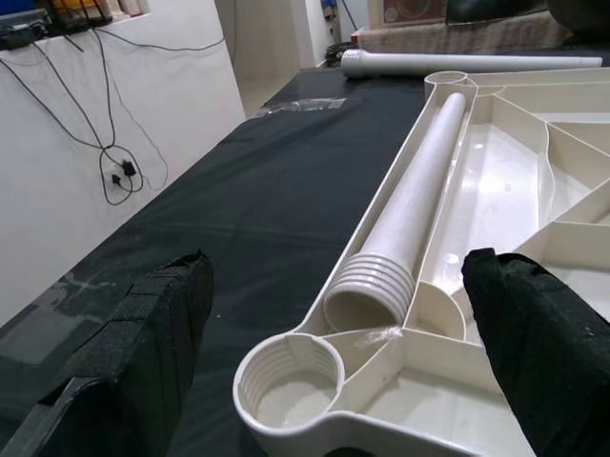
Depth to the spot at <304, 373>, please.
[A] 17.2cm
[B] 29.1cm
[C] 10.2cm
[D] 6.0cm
A
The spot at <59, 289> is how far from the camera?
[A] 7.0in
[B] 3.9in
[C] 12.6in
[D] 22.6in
C
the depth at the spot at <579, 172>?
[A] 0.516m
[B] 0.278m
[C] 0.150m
B
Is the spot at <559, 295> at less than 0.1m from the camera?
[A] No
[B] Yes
B
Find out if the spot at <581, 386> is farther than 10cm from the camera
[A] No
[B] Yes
A
